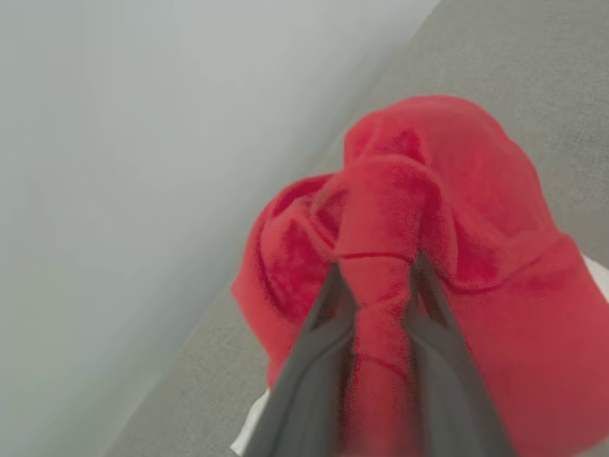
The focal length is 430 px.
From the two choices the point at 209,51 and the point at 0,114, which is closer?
the point at 0,114

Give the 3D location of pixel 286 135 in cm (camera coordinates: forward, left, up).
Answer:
(60.9, 2.3, 12.9)

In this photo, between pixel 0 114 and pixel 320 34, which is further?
pixel 320 34

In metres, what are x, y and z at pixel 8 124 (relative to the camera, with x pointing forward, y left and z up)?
(0.389, 0.231, 0.083)

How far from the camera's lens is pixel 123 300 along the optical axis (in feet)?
1.72

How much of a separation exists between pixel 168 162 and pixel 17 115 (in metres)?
0.14

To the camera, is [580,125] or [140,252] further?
[140,252]

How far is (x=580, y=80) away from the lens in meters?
0.40

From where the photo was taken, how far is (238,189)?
0.58 m

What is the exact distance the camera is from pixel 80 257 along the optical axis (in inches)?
18.61

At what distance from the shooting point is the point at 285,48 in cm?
55.2

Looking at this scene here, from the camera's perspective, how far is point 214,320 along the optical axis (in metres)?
0.41

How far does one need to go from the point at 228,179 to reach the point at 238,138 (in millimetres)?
52

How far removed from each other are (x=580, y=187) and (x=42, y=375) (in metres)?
0.55

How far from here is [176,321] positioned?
58.8cm

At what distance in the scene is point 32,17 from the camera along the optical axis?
1.220 ft

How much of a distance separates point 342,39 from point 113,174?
357 mm

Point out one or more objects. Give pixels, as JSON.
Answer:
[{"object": "garment", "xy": [473, 296]}]
